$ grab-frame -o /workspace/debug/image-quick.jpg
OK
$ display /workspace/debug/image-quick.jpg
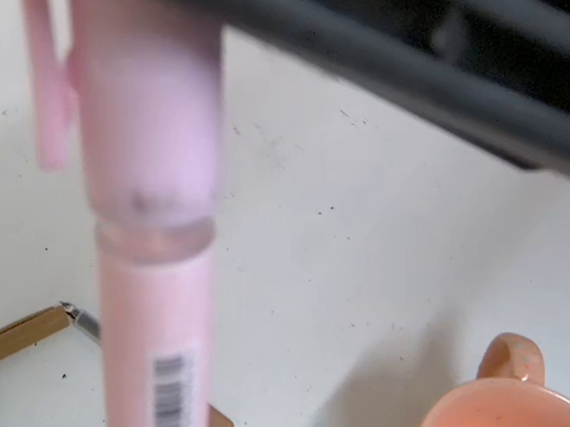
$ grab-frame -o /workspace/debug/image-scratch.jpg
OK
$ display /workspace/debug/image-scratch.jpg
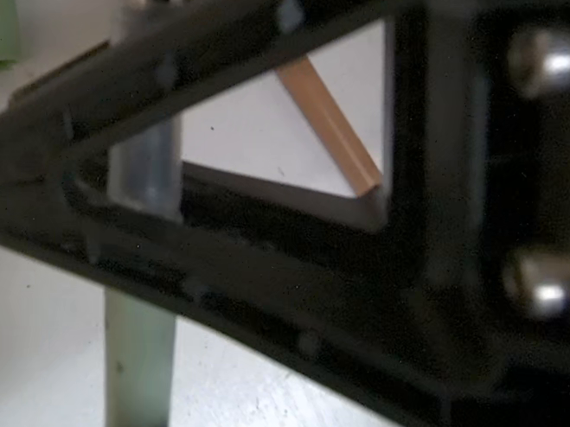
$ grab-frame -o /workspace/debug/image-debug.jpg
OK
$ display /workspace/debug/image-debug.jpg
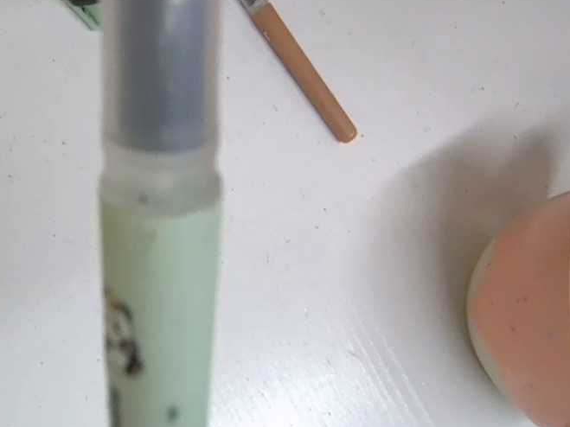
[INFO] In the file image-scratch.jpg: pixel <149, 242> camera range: 7.1 centimetres.
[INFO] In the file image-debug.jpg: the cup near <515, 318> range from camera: 28.6 centimetres.
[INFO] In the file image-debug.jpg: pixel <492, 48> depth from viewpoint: 38.6 centimetres.
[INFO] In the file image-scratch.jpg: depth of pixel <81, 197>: 7.2 centimetres.
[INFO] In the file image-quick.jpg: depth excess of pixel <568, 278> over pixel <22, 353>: 13.0 centimetres.
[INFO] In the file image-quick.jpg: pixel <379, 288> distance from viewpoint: 42.3 centimetres.
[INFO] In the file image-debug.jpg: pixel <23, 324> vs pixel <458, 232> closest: Pixel <23, 324>.
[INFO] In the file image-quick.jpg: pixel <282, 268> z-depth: 41.4 centimetres.
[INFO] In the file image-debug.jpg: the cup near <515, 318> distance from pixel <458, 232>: 7.0 centimetres.
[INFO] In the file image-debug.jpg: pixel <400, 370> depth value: 31.4 centimetres.
